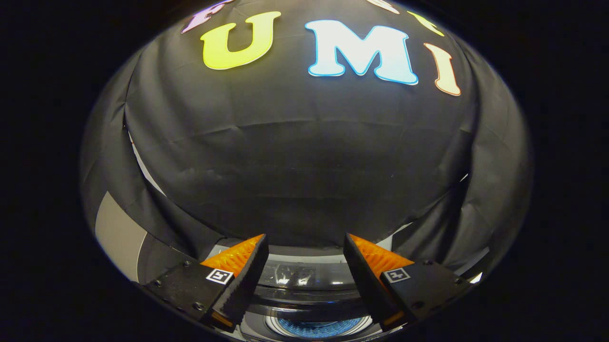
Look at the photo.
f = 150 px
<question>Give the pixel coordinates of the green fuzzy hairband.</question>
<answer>Not in view</answer>
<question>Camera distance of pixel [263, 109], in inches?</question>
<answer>18.0</answer>
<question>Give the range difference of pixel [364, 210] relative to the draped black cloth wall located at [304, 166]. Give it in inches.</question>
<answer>5.0</answer>
